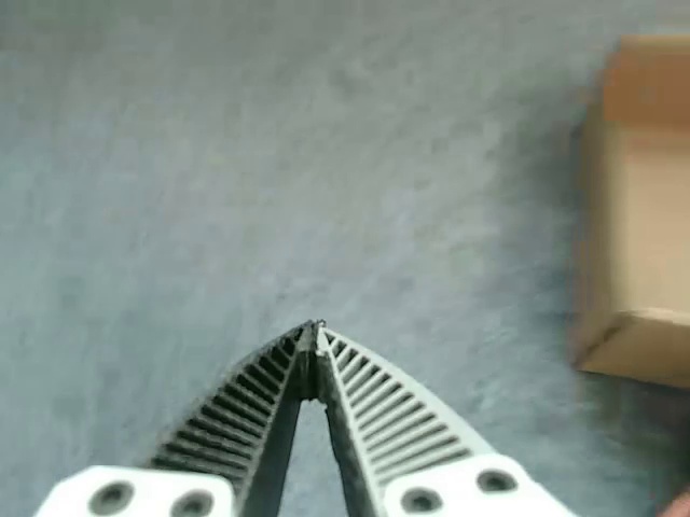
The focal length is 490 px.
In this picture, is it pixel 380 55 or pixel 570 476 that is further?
pixel 380 55

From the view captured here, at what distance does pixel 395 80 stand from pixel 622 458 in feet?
0.762

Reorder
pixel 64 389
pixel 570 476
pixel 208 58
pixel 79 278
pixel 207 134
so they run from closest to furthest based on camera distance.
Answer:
1. pixel 570 476
2. pixel 64 389
3. pixel 79 278
4. pixel 207 134
5. pixel 208 58

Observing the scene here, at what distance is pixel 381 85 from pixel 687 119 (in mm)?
167

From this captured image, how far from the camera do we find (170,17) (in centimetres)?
36.1

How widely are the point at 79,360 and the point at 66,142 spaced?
0.150 metres

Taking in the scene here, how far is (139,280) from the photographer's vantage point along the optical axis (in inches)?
9.59

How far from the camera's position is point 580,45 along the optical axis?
302 mm

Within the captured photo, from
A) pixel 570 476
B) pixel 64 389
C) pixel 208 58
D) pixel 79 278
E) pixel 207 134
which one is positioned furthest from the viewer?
pixel 208 58

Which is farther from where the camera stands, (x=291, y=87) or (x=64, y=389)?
(x=291, y=87)

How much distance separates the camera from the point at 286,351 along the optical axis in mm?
118

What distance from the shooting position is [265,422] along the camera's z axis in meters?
0.093

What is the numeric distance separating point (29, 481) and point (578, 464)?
21.6 centimetres

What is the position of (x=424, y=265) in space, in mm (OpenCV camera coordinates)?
(38, 4, 232)

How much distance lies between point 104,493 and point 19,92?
35.5 centimetres

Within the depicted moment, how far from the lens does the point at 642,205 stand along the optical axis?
0.769ft

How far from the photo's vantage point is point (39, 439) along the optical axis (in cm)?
20.6

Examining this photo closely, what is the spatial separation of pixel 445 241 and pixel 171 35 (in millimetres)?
256

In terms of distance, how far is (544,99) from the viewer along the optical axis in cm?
28.2

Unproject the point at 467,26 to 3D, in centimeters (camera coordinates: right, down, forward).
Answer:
(8.1, -15.3, 32.3)

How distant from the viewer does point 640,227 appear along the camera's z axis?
0.748ft

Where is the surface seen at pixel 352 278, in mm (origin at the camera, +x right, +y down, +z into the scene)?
(3, 10, 232)

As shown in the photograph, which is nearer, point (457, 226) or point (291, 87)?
point (457, 226)
